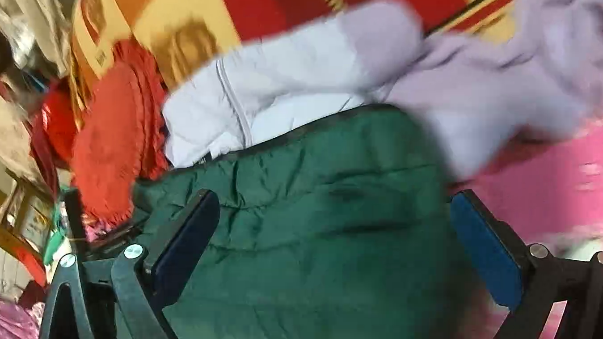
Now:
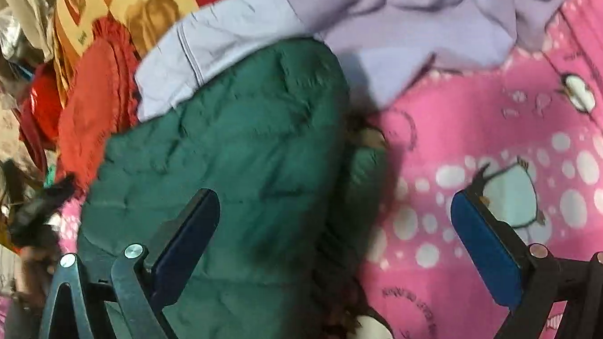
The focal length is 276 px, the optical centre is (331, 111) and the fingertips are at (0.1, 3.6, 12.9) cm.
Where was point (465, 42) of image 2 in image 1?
[541, 108]
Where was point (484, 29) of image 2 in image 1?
[558, 95]
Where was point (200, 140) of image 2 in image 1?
[263, 214]
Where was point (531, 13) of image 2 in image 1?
out of view
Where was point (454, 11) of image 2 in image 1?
[525, 70]
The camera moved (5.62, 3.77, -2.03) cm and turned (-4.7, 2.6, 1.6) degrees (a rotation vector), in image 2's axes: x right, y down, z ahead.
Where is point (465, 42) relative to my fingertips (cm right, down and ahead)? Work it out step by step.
Match in image 1: (541, 108)
Lens distortion: too large to triangulate
Depth ≈ 21.6 cm
Right of the camera ≈ 11.8 cm
Down from the camera ≈ -6.1 cm
From the fingertips = (right, down, depth) - fingertips = (11.8, -6.1, 21.6) - (0.1, 3.6, 12.9) = (11.7, -9.7, 8.7) cm
Between the fingers? no
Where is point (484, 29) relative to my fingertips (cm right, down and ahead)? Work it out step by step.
Match in image 1: (558, 95)
Lens distortion: too large to triangulate
Depth ≈ 21.5 cm
Right of the camera ≈ 13.9 cm
Down from the camera ≈ -7.5 cm
From the fingertips = (right, down, depth) - fingertips = (13.9, -7.5, 21.5) - (0.1, 3.6, 12.9) = (13.8, -11.1, 8.6) cm
Between the fingers? no
